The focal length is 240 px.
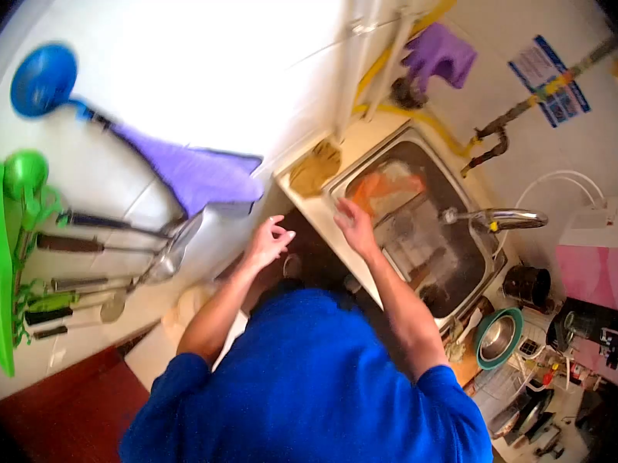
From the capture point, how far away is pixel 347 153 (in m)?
0.712

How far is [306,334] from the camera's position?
35.3 cm

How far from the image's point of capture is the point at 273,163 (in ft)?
2.031

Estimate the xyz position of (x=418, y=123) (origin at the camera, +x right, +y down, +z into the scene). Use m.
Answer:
(0.374, -0.369, 0.686)

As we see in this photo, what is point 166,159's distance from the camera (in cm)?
21.1

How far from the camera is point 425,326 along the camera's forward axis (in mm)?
380

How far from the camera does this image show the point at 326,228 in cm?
72.3

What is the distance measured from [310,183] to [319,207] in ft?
0.250

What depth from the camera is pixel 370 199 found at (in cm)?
88.5

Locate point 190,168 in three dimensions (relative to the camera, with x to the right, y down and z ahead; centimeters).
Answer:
(-14.4, -7.6, 25.4)

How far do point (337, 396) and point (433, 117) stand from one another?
824mm

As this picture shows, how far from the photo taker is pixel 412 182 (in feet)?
2.895

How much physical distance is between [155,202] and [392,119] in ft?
2.405

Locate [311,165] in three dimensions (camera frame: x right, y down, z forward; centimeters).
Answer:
(0.8, -19.9, 70.1)

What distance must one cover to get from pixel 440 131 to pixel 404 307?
2.033ft

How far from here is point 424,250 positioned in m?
0.896
